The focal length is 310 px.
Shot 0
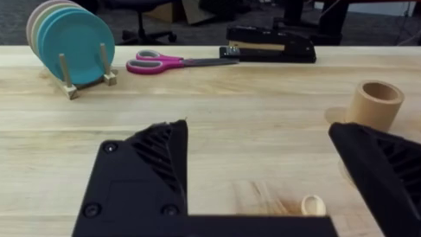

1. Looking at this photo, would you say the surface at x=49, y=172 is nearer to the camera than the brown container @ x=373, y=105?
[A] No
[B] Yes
B
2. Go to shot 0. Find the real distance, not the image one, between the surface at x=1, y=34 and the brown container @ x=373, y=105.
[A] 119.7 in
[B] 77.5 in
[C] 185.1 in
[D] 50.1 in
A
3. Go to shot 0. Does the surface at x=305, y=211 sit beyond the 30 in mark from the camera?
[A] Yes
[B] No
B
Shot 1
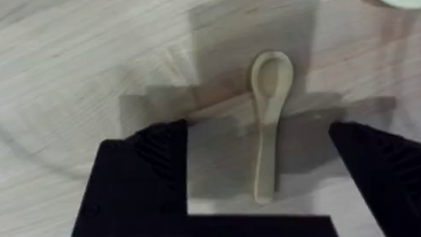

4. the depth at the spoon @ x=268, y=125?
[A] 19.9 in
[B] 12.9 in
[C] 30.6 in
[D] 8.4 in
D
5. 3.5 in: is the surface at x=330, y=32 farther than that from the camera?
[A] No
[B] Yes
B
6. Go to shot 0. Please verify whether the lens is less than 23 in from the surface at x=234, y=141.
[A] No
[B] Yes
B
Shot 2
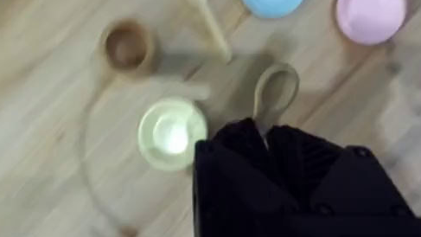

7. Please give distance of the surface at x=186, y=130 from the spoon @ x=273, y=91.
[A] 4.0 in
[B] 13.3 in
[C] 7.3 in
C
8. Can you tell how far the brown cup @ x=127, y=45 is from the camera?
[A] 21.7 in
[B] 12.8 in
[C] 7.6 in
B
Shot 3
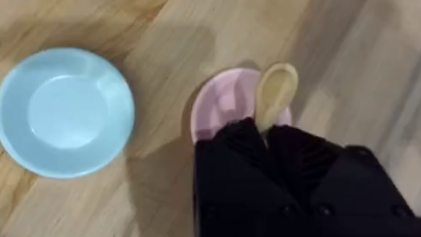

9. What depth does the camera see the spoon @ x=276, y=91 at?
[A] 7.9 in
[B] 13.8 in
A
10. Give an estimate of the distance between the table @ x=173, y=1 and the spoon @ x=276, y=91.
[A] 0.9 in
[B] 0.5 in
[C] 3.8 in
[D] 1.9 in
C
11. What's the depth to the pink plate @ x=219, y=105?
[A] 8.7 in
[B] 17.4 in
A
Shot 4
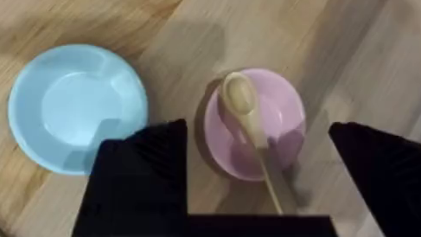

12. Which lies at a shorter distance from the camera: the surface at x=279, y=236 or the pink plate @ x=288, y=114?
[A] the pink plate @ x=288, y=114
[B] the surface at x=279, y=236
B
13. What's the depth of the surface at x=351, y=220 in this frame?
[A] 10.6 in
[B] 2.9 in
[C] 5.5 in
A
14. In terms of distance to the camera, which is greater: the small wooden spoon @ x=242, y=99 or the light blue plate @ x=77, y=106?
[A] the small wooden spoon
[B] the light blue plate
A
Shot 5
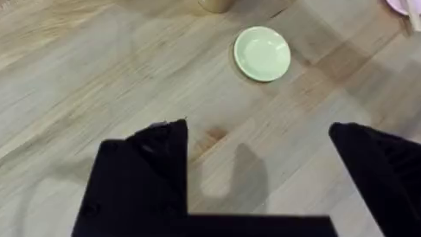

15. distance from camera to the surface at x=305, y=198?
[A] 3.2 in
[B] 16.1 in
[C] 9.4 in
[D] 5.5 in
B
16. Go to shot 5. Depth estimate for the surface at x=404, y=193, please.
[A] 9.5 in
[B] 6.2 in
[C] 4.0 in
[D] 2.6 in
B
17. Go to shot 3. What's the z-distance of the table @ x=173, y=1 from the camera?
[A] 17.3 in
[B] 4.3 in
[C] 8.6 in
C
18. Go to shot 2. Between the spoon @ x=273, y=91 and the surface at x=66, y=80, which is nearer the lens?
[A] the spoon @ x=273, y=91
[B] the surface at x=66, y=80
A
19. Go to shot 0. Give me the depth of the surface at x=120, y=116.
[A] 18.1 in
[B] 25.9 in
A
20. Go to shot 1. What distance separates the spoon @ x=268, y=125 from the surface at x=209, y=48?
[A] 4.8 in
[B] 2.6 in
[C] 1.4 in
B
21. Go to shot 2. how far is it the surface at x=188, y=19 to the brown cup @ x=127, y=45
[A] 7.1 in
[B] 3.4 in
B
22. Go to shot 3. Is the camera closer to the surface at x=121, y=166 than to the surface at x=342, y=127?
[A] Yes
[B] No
A
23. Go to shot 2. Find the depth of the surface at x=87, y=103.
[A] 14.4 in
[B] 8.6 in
A
